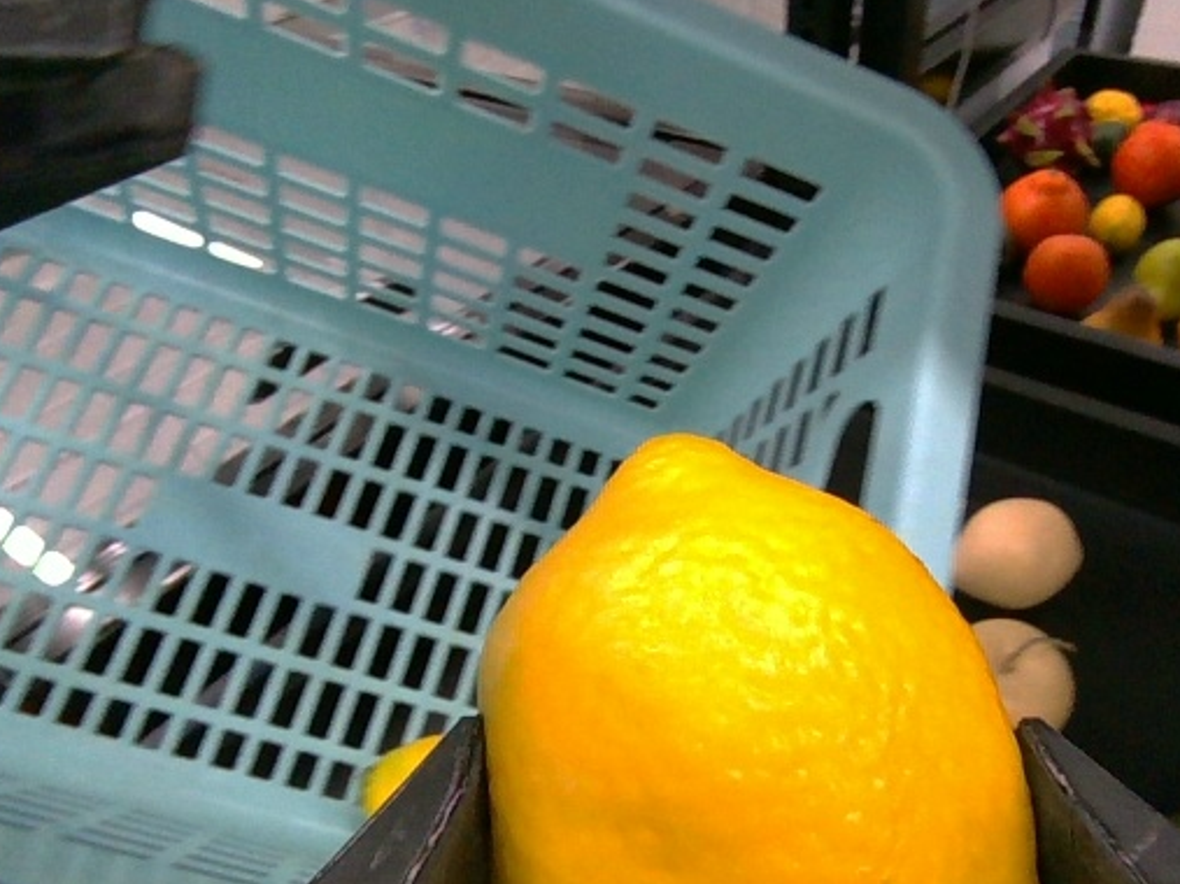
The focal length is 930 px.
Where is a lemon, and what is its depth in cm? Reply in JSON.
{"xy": [762, 827], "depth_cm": 7.7}
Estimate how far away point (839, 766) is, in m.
0.079
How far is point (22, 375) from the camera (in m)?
0.364
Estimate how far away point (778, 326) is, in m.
0.335
